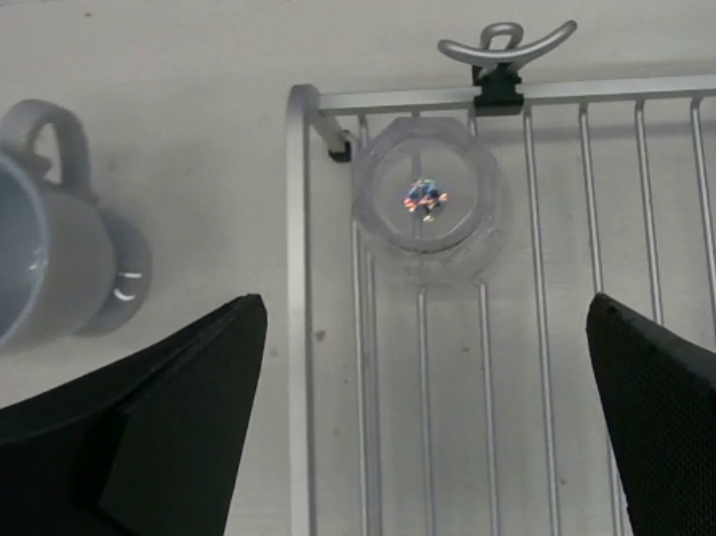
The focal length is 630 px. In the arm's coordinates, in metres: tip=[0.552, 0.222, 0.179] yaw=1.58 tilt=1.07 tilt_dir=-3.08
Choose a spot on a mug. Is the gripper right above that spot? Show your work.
Mug: pixel (7, 248)
Going straight down, the gripper lands at: (455, 322)
Error right in the picture ≈ -0.194 m
Error up in the picture ≈ 0.031 m
Picture right, in the arm's axes = (cos(yaw), sin(yaw)) = (cos(1.58), sin(1.58)) = (-0.009, 1.000)
Picture up, in the arm's axes = (-sin(yaw), cos(yaw)) = (-1.000, -0.009)
Move = error right · picture right + error up · picture up = -0.194 · (-0.009, 1.000) + 0.031 · (-1.000, -0.009) = (-0.029, -0.194) m
Target = tip + move = (0.552, 0.222) + (-0.029, -0.194) = (0.523, 0.028) m
Distance to move = √((-0.029)² + (-0.194)²) = 0.196 m
Lined up (within 0.02 m)? 0.196 ≥ 0.02, so no
